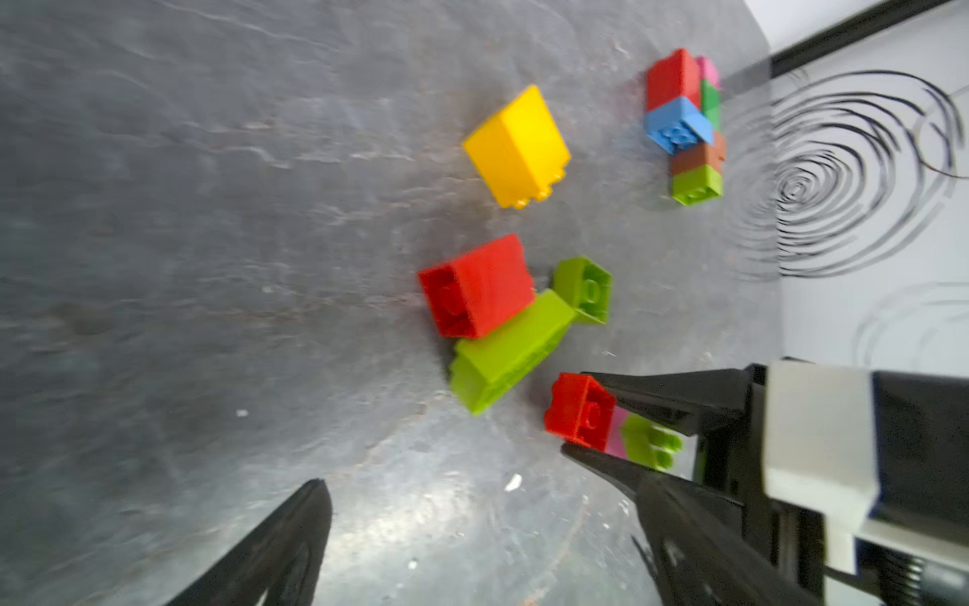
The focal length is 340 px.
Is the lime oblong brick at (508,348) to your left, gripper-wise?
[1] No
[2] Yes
[1]
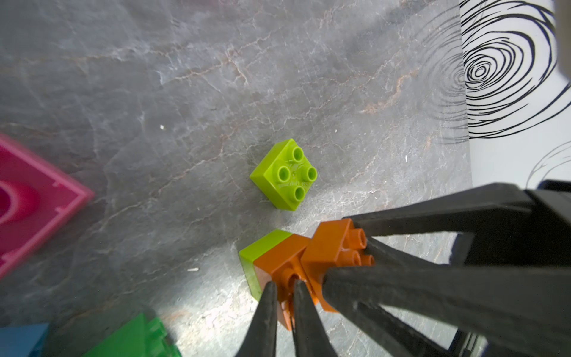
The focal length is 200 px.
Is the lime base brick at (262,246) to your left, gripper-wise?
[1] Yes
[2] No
[1]
